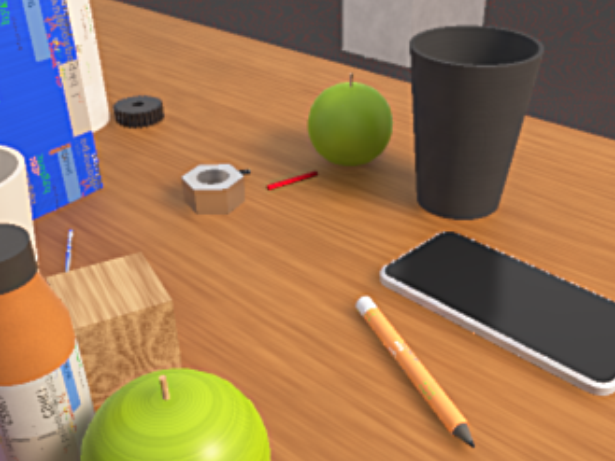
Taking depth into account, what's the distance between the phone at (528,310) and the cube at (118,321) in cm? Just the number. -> 22.5
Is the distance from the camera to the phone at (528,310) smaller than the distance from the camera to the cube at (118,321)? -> No
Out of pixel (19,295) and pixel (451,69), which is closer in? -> pixel (19,295)
